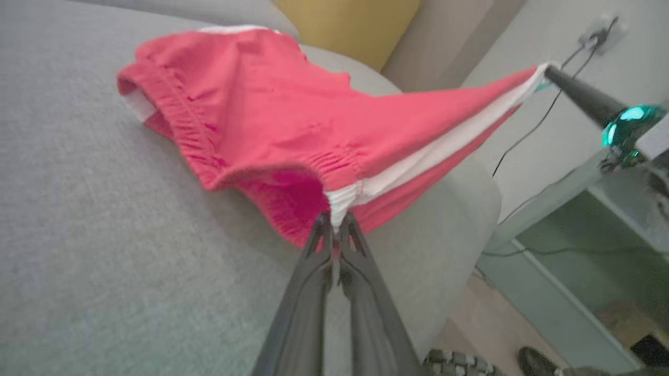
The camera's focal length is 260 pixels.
| the point at 564,154 distance from lens | 87.8 cm |
| the point at 253,134 distance from lens | 18.2 cm |
| the point at 152,273 or the point at 116,17 farther away | The point at 116,17 |
| nearer the camera, the point at 212,120 or the point at 112,173 | The point at 112,173 |
